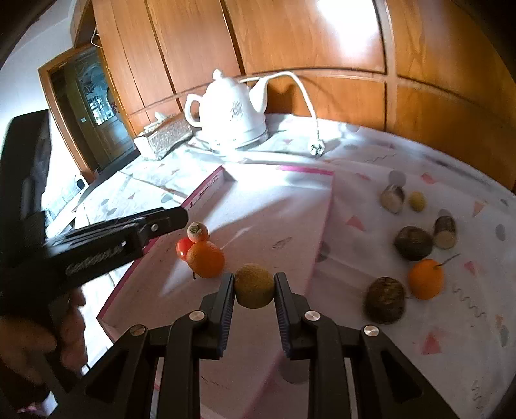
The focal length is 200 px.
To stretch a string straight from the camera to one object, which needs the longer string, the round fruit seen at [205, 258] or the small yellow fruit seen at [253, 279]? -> The round fruit.
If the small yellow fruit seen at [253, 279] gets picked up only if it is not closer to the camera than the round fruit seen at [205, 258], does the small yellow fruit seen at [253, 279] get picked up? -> No.
